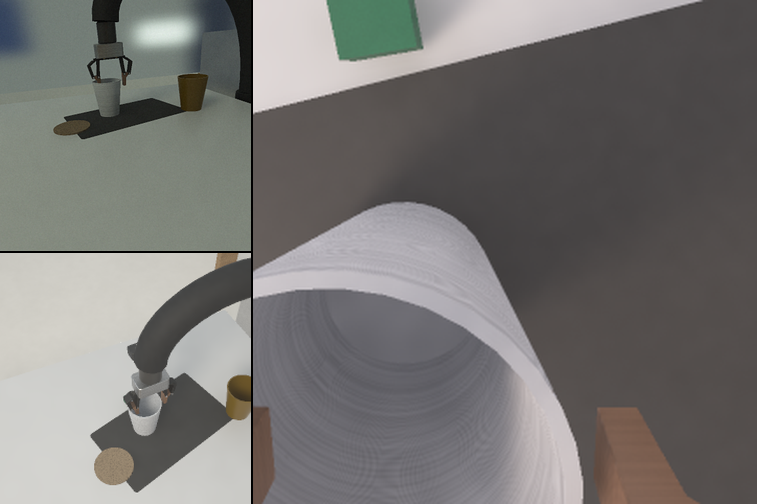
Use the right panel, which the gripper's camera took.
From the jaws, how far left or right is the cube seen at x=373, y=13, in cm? I'd say 2.1 centimetres to the left.
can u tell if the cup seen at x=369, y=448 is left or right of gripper The answer is left.
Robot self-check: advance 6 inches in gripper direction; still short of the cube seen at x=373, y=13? no
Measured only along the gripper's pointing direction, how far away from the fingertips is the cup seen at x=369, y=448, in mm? 40 millimetres ahead.
